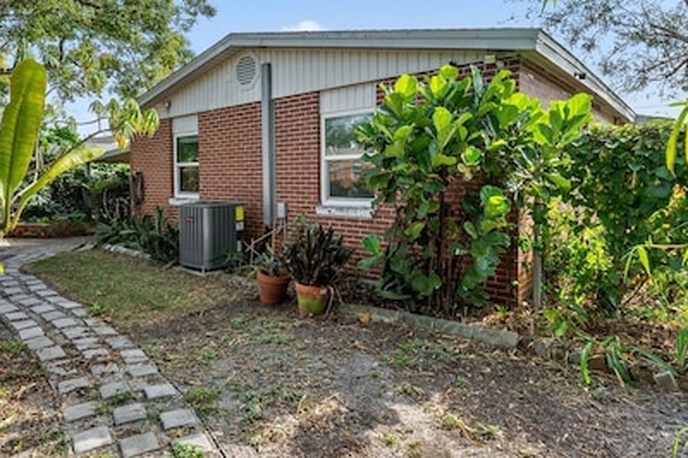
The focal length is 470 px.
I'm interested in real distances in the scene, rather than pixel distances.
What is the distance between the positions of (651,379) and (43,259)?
8.97 m

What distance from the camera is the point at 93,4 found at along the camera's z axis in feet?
26.8

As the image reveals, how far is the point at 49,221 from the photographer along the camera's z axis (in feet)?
39.5

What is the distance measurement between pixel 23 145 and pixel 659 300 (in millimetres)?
5595

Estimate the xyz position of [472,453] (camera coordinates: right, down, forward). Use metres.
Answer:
(0.68, 1.21, 2.79)

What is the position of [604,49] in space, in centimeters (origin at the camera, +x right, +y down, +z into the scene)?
(356, -251, 679)

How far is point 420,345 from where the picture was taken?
436 cm

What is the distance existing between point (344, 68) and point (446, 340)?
365 centimetres

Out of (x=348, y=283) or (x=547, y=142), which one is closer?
(x=547, y=142)

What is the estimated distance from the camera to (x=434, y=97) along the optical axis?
4.47 metres

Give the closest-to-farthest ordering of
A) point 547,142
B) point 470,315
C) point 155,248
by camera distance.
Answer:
point 547,142 → point 470,315 → point 155,248

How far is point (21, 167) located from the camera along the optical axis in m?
0.87

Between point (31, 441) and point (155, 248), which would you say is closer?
point (31, 441)

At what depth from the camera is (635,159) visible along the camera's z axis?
411cm

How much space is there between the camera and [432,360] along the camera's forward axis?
13.3 feet

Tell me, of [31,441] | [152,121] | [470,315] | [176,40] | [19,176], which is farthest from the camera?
[176,40]

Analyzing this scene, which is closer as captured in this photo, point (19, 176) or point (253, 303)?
point (19, 176)

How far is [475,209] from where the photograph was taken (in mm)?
4567

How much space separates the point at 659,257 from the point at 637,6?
124 inches

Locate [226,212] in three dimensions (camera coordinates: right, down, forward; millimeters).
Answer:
(-1873, -271, 7271)

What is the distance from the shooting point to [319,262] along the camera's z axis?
5.23m

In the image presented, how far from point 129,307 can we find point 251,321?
1.55 meters

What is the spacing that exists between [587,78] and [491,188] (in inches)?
126
